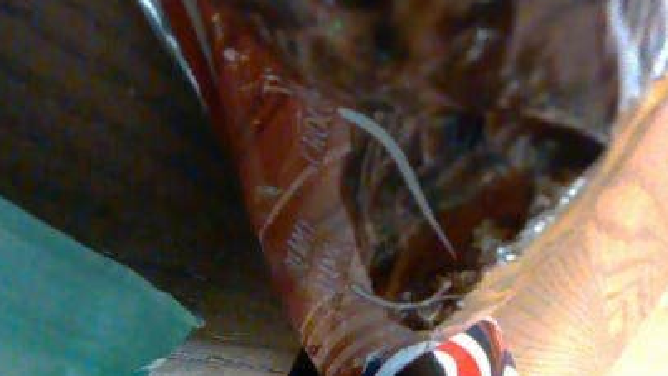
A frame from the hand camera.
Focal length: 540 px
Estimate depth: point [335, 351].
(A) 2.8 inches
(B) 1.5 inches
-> A
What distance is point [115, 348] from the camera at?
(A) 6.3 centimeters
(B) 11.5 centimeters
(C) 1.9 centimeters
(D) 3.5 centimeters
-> A
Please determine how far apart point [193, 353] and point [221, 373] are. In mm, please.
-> 9 millimeters
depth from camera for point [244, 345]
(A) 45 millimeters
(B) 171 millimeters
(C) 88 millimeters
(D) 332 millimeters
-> C
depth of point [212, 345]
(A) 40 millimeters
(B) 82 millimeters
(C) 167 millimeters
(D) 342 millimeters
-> B
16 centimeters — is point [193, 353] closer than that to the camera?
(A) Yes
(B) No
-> A
